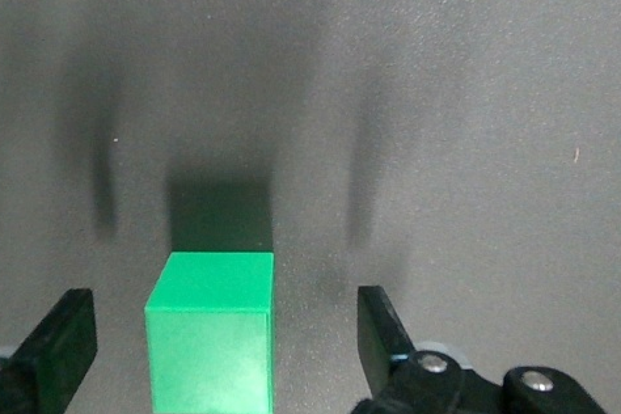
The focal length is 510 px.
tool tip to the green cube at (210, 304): 3.3cm.
